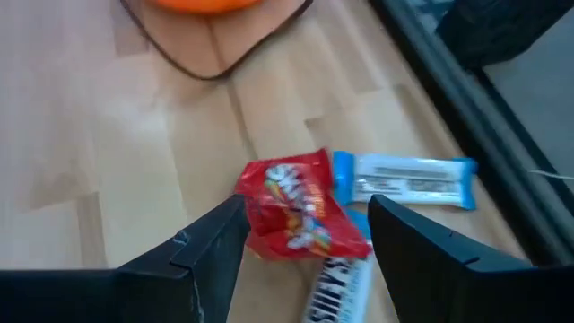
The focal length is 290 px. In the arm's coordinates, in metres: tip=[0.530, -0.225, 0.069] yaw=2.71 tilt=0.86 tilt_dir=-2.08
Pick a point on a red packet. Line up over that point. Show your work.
Red packet: at (296, 220)
Where the gripper would land: (300, 233)
Offset right in the image ≈ -0.002 m
Offset up in the image ≈ 0.008 m
Image right, in the arm's axes = (cos(yaw), sin(yaw)) = (cos(2.71), sin(2.71)) = (-0.908, 0.418)
Image up, in the arm's axes = (-sin(yaw), cos(yaw)) = (-0.418, -0.908)
Move = offset right × image right + offset up × image up = -0.002 × (-0.908, 0.418) + 0.008 × (-0.418, -0.908) = (-0.002, -0.008) m
New position = tip + move = (0.530, -0.225) + (-0.002, -0.008) = (0.528, -0.233) m
Length of the move = √((-0.002)² + (-0.008)²) = 0.008 m
Lined up to begin with (within 0.02 m)? 0.008 < 0.02, so yes
